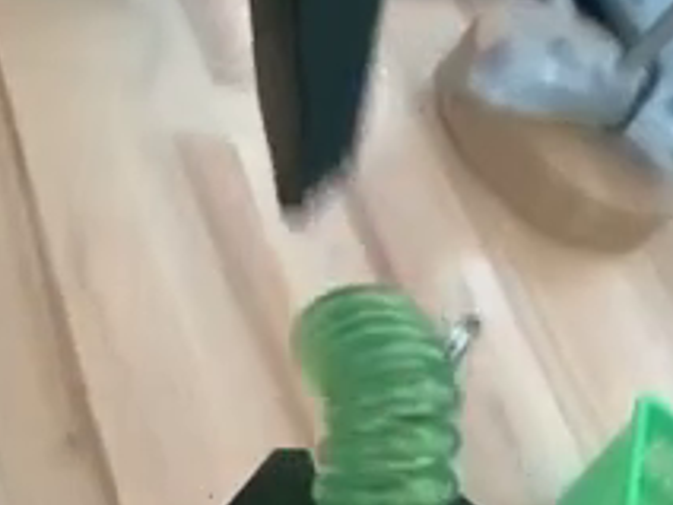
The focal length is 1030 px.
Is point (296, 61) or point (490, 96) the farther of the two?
point (490, 96)

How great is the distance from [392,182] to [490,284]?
6.3 cm

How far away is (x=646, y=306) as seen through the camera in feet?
1.682

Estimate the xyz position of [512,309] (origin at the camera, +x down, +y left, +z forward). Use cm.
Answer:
(2.6, -7.6, 45.9)

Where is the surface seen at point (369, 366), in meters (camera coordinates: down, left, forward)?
(0.009, -0.002, 0.078)

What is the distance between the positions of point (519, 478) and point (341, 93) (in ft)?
1.090

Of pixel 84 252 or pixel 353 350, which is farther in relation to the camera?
pixel 84 252

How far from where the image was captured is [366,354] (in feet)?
0.257

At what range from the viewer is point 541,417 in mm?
428

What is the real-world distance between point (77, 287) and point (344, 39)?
0.882 feet

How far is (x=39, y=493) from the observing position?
0.294 m

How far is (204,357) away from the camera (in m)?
0.355

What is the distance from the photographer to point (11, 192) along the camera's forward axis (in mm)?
352

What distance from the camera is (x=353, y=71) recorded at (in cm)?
9.2

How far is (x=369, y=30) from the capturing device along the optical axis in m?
0.092

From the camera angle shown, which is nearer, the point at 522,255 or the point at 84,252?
the point at 84,252

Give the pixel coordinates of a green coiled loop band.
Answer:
(366, 452)

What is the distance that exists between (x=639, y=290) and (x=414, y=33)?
0.174m
